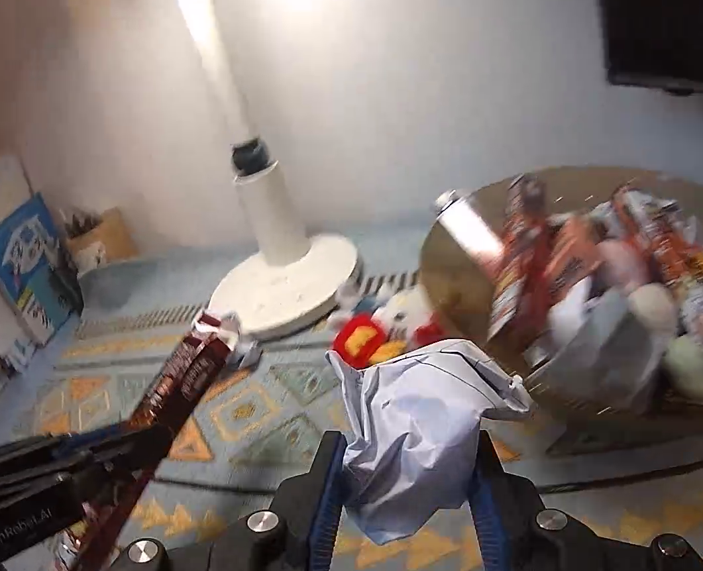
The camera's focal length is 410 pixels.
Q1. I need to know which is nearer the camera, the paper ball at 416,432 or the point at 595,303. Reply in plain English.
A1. Comparing how far the paper ball at 416,432 and the point at 595,303 are from the camera, the nearer is the paper ball at 416,432.

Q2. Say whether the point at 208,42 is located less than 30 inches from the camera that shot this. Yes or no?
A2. yes

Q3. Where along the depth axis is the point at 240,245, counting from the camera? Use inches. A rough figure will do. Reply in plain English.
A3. The distance between the lens and the point at 240,245 is 20 inches.

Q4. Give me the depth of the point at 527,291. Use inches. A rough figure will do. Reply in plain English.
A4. The point at 527,291 lies at roughly 7 inches from the camera.

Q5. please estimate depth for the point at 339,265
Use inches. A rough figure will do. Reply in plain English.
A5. The scene depth at the point at 339,265 is 15 inches.

